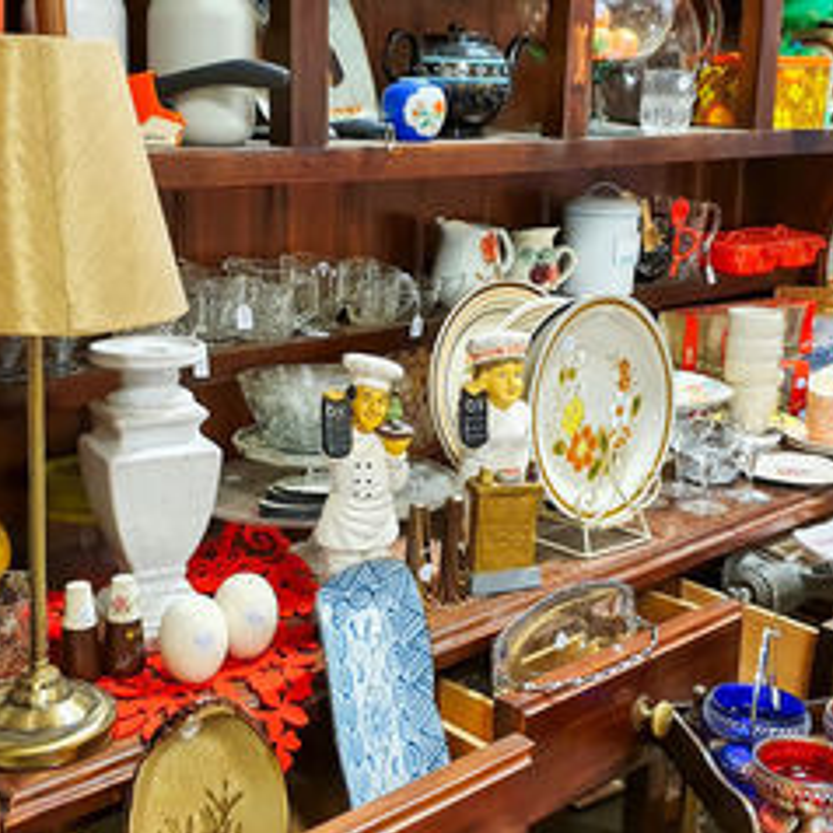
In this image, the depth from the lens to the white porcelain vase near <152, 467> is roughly one hundred sixty-nine centimetres.
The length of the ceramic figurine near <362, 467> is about nineteen centimetres.
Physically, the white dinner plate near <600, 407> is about twenty-four centimetres in length.
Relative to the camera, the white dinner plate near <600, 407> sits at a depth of two hundred seven centimetres.
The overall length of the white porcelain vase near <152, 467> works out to twenty-six centimetres.
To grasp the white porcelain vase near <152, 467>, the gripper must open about twelve centimetres.
